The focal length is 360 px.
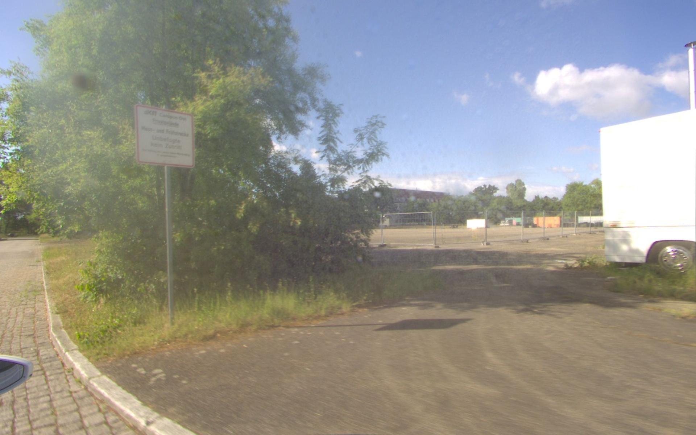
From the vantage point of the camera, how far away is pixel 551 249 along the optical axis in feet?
59.3

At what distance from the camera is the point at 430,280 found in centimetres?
811

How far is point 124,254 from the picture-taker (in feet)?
21.6

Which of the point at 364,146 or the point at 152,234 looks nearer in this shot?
the point at 152,234

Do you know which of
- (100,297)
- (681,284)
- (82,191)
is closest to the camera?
(82,191)

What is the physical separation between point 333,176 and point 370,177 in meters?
1.24

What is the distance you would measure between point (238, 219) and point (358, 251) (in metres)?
2.68

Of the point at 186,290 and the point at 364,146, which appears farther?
the point at 364,146

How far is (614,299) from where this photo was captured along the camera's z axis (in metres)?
6.52

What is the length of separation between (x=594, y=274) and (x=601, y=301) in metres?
3.62

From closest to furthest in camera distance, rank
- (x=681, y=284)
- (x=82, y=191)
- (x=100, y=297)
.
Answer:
1. (x=82, y=191)
2. (x=100, y=297)
3. (x=681, y=284)

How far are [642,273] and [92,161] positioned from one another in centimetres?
1167

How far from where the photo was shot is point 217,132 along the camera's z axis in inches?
232

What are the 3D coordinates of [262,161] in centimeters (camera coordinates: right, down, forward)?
(-184, -129, 765)

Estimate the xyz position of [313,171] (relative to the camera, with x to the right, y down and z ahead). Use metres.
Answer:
(-0.91, -1.33, 9.36)

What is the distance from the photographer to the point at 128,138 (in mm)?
6965

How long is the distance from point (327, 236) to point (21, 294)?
744 centimetres

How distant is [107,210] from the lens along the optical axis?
599 centimetres

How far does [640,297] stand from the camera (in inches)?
265

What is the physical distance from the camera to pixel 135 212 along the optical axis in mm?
7761

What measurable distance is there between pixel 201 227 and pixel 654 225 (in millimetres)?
9999

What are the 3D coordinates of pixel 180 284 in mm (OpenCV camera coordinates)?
(-3048, 1059, 6456)

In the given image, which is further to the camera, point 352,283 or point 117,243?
point 117,243
